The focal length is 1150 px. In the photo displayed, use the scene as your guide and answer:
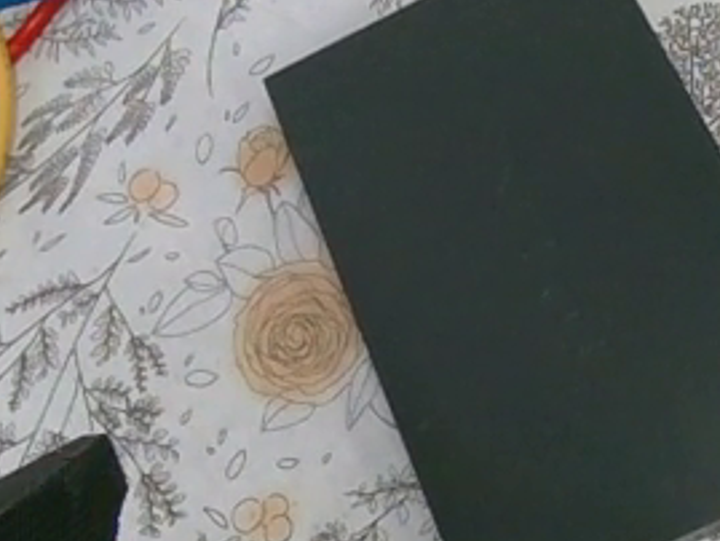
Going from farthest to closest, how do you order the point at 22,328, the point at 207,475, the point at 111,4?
1. the point at 111,4
2. the point at 22,328
3. the point at 207,475

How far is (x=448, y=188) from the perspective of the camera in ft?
0.964

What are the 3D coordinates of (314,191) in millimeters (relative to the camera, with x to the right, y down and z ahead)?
(-11, -21, 306)

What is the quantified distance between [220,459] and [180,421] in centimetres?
1.7

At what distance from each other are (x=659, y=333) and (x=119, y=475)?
0.492 ft

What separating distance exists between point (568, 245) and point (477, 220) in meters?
0.024

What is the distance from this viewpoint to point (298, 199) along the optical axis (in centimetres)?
33.7

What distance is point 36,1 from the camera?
388mm

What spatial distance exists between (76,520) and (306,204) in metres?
0.207

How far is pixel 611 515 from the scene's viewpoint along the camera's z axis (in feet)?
0.834

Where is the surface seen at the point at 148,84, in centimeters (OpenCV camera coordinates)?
(-6.5, -5.8, 36.8)

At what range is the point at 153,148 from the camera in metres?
0.359

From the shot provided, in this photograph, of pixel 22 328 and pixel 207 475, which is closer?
pixel 207 475

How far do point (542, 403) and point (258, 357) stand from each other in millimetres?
91

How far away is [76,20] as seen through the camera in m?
0.386

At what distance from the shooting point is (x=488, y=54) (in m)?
0.302

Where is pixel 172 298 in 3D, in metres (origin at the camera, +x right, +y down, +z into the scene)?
(-0.053, 0.008, 0.340)

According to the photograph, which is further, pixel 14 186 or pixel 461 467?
pixel 14 186

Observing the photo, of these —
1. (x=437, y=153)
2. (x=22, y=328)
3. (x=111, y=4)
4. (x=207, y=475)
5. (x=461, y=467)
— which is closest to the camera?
(x=461, y=467)

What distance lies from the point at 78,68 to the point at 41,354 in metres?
0.094

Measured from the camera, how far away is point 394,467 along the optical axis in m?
0.302

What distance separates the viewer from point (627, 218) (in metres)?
0.275

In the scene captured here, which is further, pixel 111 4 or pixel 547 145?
pixel 111 4
